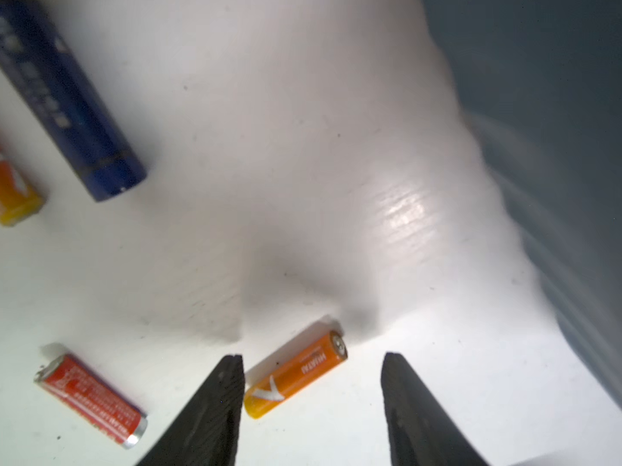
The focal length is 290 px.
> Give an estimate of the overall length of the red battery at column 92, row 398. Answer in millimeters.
roughly 43 mm
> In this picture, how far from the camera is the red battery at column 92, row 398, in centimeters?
roughly 10.5 cm
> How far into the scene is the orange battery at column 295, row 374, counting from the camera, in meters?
roughly 0.103 m
